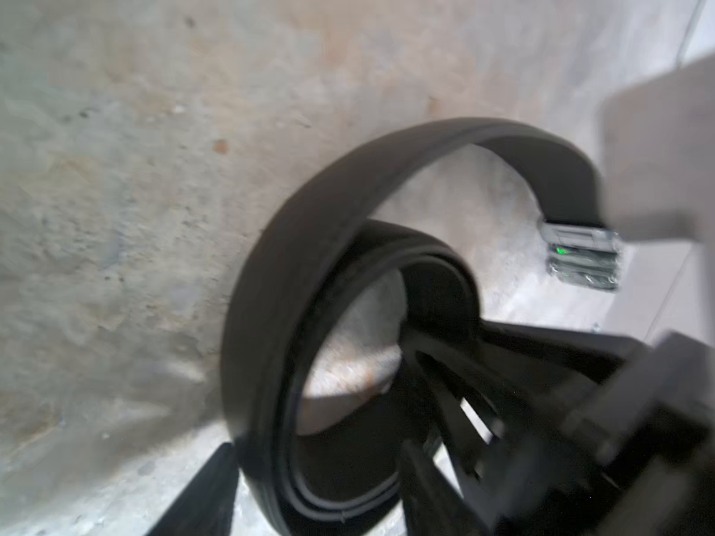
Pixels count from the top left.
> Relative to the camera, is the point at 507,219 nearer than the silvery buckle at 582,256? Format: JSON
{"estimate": true}
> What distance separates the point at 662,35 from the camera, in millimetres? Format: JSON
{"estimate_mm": 255}
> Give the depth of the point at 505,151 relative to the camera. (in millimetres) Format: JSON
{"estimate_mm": 154}
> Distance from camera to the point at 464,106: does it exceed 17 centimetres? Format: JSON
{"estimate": false}
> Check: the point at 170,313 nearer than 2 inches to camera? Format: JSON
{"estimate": false}
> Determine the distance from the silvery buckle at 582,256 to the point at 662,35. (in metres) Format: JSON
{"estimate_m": 0.175}
